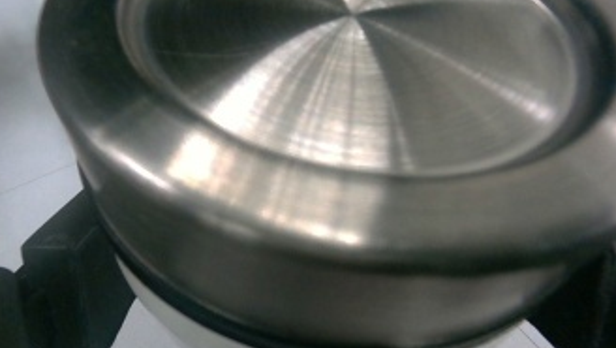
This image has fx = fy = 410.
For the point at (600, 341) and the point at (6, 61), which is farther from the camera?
The point at (6, 61)

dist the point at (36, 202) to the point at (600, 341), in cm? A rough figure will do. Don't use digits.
Twenty-five centimetres

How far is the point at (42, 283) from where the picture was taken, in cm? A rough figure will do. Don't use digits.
Six centimetres

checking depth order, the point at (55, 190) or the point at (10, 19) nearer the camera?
The point at (55, 190)

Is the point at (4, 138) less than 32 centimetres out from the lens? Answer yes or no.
Yes

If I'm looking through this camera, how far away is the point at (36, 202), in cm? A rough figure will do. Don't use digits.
Twenty-two centimetres

